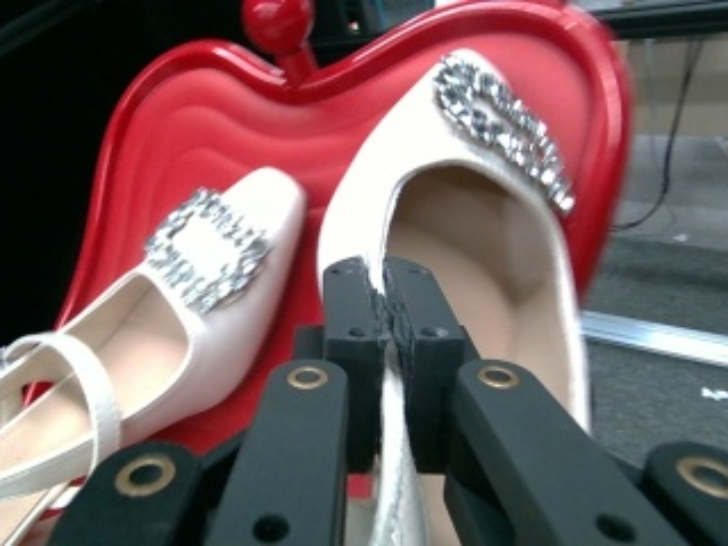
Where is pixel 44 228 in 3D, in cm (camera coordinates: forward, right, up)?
(105.2, -71.1, 9.9)

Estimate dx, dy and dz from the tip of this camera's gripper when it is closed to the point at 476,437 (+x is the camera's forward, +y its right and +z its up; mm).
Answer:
(-47, 13, -15)

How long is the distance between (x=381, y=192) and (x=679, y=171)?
1889 millimetres

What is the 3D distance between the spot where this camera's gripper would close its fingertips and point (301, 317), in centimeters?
11.1

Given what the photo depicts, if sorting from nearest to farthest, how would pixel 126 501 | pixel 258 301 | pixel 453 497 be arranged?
pixel 126 501 → pixel 453 497 → pixel 258 301

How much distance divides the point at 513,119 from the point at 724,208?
1726 mm

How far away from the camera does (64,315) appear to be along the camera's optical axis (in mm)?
273

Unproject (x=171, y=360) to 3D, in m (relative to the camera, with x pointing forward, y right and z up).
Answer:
(0.223, -0.089, -0.040)

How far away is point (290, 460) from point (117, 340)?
8.37 inches

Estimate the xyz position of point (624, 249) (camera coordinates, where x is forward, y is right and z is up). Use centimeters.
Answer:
(151.8, 77.3, 7.1)

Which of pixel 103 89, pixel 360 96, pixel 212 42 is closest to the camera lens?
pixel 360 96

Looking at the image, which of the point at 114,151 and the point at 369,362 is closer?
the point at 369,362

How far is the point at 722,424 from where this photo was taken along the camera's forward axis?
3.688 ft

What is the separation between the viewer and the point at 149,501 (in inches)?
1.98

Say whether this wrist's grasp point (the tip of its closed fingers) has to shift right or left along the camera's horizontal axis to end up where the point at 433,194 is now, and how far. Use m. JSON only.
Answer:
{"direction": "right", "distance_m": 0.023}

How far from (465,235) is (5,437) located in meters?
0.212

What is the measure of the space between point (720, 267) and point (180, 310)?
159.9 centimetres

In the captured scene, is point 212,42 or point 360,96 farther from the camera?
point 212,42

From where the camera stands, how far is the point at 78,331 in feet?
0.712

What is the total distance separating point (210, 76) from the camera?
27.9cm

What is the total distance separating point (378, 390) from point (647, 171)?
171.3 cm

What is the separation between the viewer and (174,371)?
219 millimetres

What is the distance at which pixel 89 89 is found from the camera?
1.081m

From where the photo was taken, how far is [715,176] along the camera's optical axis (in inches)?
64.66

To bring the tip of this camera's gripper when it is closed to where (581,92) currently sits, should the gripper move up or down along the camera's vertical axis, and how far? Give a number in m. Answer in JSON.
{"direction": "up", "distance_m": 0.074}

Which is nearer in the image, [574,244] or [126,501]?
[126,501]

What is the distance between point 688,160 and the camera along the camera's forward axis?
171.9 centimetres
